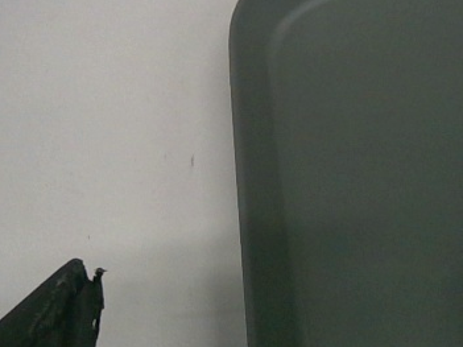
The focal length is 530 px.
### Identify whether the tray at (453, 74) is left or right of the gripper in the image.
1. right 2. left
1

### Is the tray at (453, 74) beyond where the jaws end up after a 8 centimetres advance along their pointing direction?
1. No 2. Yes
1

